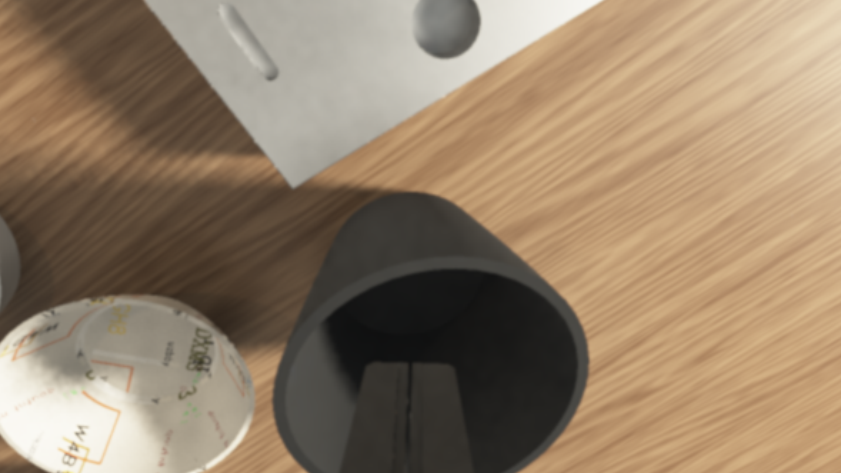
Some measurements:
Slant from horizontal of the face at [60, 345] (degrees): 55
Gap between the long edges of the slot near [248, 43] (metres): 0.005
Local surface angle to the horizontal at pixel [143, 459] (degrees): 58
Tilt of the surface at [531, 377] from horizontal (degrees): 79
